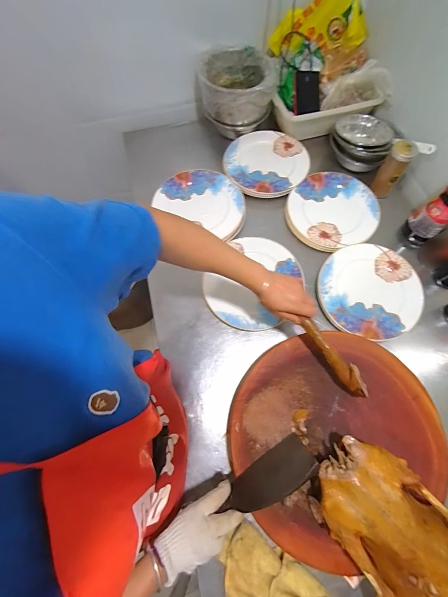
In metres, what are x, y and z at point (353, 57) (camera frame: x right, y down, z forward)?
(0.393, -0.728, 0.752)

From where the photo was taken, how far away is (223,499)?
0.420 m

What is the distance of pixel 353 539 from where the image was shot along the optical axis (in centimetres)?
35.4

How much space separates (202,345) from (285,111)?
741 millimetres

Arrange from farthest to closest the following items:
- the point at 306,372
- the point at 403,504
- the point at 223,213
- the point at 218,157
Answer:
the point at 218,157 → the point at 223,213 → the point at 306,372 → the point at 403,504

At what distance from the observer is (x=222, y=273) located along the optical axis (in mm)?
435

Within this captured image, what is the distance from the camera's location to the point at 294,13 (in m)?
0.685

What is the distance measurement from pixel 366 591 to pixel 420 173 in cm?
100.8

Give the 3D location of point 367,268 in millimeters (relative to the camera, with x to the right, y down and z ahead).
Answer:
(378, -77, 638)

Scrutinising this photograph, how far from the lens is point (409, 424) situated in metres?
0.453

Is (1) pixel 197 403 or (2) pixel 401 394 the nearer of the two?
(2) pixel 401 394

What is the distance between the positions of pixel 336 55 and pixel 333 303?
787 millimetres

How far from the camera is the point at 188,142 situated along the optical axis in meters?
0.906

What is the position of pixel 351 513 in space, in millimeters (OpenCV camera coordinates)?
(186, 313, 349)

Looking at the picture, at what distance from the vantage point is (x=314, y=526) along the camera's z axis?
42.4 cm

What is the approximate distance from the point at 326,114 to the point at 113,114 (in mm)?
704

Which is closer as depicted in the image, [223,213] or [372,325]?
[372,325]

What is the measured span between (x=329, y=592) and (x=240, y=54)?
1.331 meters

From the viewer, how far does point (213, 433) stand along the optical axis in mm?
561

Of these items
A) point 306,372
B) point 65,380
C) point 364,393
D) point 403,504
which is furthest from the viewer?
point 306,372

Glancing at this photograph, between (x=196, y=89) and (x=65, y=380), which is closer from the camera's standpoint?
(x=65, y=380)

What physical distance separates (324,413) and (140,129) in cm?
105.5

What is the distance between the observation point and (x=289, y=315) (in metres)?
0.477
